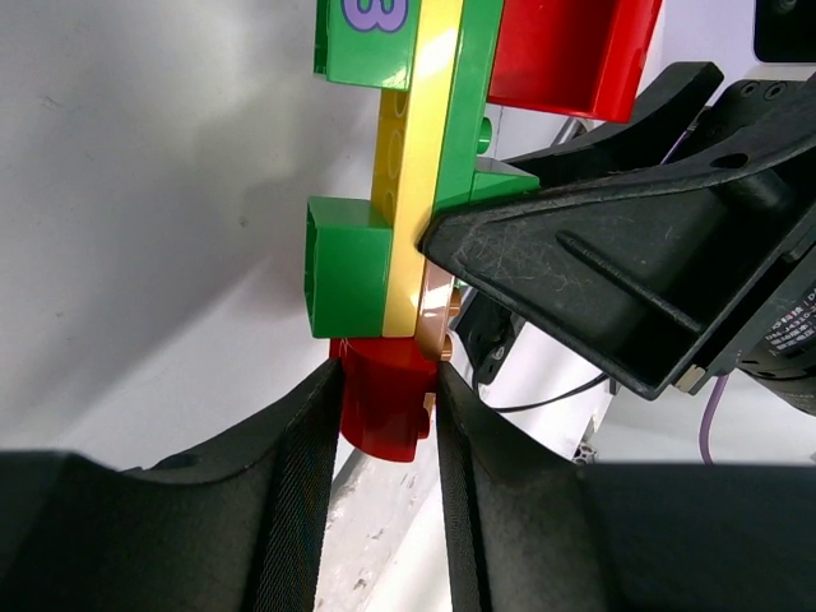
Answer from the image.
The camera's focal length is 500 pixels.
Report the longest visible dimension of the green brick at pixel (347, 232). In centimeters, please.
3.7
Hey, how wide's the green brick at pixel (347, 232), in centimeters?
2.1
